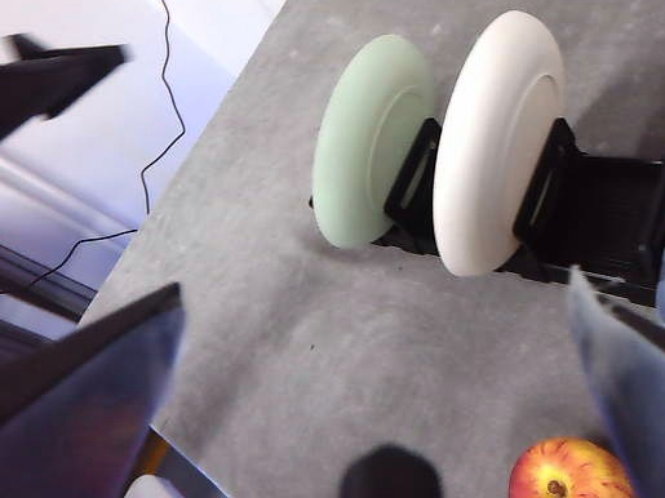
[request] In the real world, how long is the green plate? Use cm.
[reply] 18.5
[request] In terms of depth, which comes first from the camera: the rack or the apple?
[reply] apple
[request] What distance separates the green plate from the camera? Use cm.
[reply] 47.3
